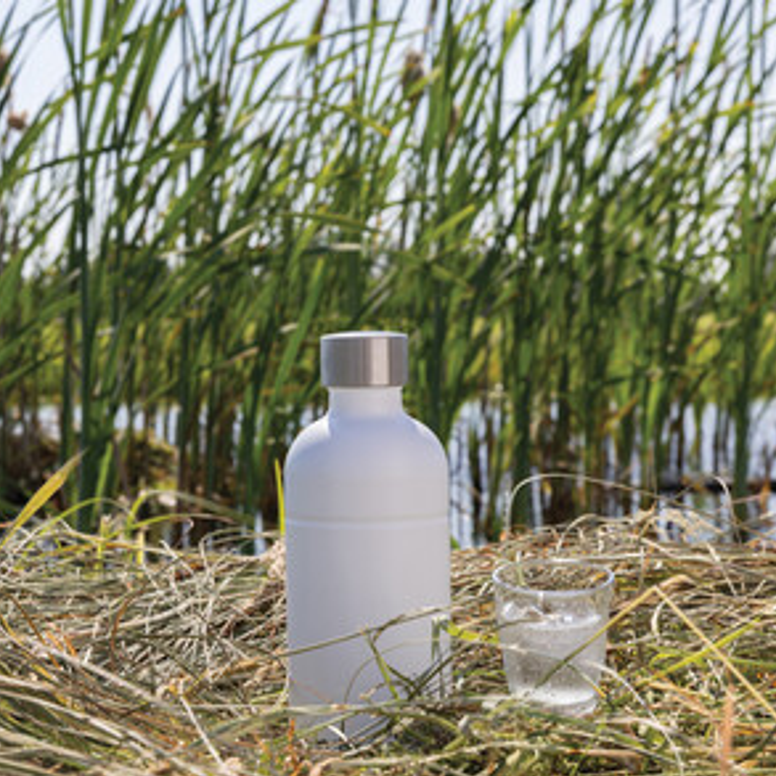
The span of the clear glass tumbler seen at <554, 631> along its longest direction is 3.4 inches.
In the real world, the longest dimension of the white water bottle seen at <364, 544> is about 9.1 inches.
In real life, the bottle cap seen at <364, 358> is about 1.9 inches long.
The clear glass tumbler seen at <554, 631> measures 2.3 inches across.
